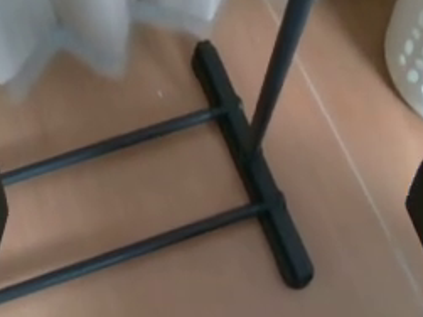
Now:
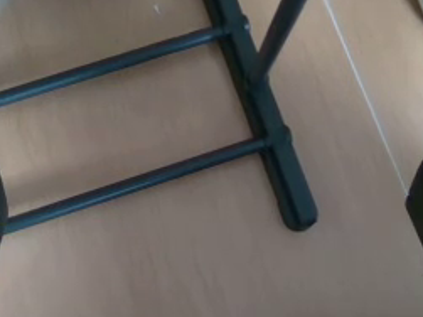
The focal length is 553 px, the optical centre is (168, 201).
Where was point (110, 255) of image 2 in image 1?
[120, 314]
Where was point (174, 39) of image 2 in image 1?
[176, 119]
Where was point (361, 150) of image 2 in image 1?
[351, 213]
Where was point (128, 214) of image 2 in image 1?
[137, 276]
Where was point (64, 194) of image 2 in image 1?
[78, 259]
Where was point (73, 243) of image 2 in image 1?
[85, 304]
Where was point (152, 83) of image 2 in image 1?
[157, 158]
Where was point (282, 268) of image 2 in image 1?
out of view
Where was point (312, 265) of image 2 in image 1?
out of view
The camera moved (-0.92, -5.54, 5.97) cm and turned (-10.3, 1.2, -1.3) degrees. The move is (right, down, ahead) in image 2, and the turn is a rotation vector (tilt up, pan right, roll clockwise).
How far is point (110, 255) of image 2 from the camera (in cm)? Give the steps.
In image 1: (120, 314)
Lens distortion: small
With the camera's turn undone = (120, 314) rotated by (10.3, -1.2, 1.3) degrees = (108, 212)
Parallax in y = 212 − 255 = -43 px
Pixels from centre = 212 − 201 = 11 px
Depth = (focal length × move down − pixels from centre × move ahead) / parallax = (553 × (-5.54) − 11 × 5.97) / (-43) = (-3063.62 − 65.67) / (-43) = -3129.29 / (-43) = 72.8 cm
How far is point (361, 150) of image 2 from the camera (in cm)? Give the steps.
In image 1: (351, 213)
Lens distortion: small
With the camera's turn undone = (351, 213) rotated by (10.3, -1.2, 1.3) degrees = (341, 117)
Parallax in y = 117 − 150 = -33 px
Pixels from centre = 117 − 201 = -84 px
Depth = (focal length × move down − pixels from centre × move ahead) / parallax = (553 × (-5.54) − (-84) × 5.97) / (-33) = (-3063.62 − (-501.48)) / (-33) = -2562.14 / (-33) = 77.6 cm
